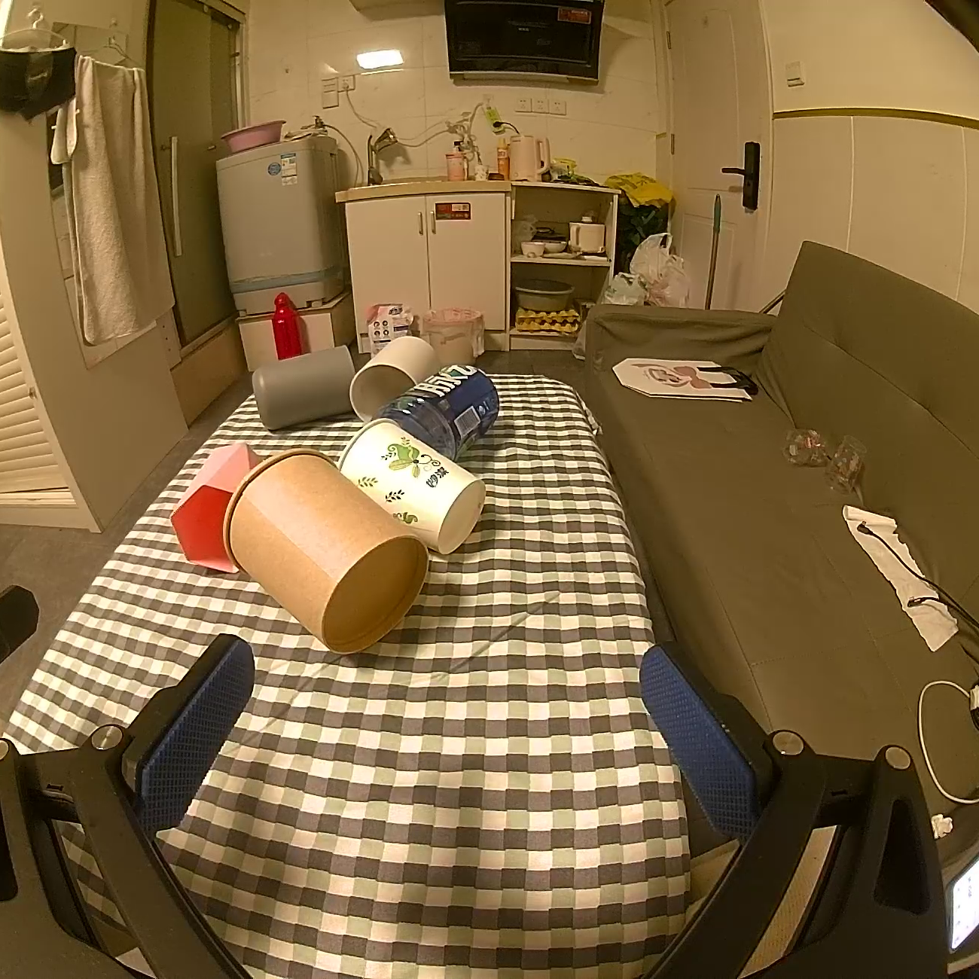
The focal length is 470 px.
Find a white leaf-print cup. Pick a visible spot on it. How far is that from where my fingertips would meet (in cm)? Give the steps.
Where the fingertips would meet: pixel (453, 633), depth ≈ 12.9 cm
White leaf-print cup: pixel (413, 483), depth ≈ 27.3 cm
Ahead = object depth - fingertip depth = 27.3 - 12.9 = 14.4 cm
Right of the fingertips ≈ -2.2 cm
Down from the fingertips ≈ -5.0 cm
Straight-line distance = √(ahead² + right² + down²) = √(14.4² + (-2.2)² + (-5.0)²) = 15.4 cm
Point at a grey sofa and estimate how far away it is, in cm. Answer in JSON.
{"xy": [827, 452], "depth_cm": 69.5}
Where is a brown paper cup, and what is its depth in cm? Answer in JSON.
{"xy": [326, 547], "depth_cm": 20.6}
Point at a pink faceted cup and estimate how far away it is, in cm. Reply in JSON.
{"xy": [209, 505], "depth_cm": 26.3}
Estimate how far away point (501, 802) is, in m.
0.170
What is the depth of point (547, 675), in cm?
22.1
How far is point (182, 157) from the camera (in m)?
1.220
